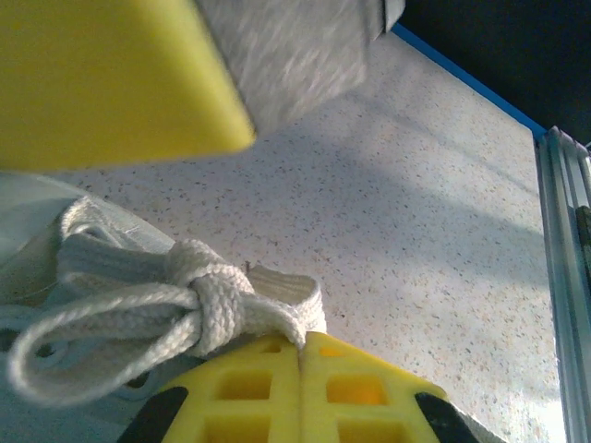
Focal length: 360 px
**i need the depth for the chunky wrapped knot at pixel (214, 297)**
3.2 inches

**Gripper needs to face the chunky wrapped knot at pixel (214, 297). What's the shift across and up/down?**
0.8 inches left and 0.8 inches up

